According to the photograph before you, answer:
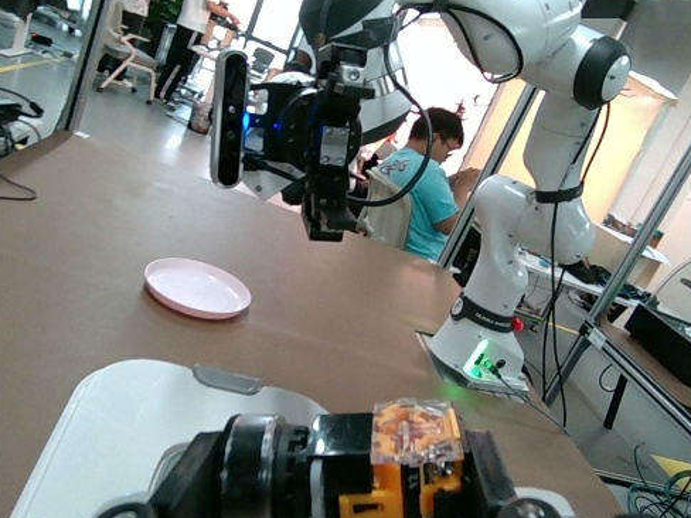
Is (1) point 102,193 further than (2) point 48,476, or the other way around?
(1) point 102,193

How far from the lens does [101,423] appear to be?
41.9 cm

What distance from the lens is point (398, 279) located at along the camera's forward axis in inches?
59.72

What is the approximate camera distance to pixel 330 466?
14.0 cm

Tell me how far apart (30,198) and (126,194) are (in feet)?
0.77

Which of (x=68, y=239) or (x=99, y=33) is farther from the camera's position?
(x=99, y=33)

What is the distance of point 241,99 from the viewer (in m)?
0.46

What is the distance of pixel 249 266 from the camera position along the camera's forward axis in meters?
1.18

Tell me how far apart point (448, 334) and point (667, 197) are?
1.24 metres

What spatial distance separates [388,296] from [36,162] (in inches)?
33.27

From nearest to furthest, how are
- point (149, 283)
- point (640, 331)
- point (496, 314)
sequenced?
point (149, 283) → point (496, 314) → point (640, 331)

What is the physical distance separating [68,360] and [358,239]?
109.9 centimetres

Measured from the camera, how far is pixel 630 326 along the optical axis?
2062 mm

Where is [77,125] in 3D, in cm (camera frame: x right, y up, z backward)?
(-70.9, 35.5, -148.3)

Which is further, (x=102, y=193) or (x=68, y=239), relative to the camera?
(x=102, y=193)

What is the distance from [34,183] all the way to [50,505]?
3.085 feet

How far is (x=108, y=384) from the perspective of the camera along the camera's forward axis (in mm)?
458

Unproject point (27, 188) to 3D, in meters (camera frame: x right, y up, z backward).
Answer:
(-0.604, 0.134, -1.075)

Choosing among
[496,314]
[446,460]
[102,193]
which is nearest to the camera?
[446,460]

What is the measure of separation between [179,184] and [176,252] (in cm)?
43.0

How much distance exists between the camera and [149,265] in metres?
0.94

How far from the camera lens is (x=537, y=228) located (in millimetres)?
1003

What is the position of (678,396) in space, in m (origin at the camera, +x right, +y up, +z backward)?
(1.014, -0.421, -1.606)
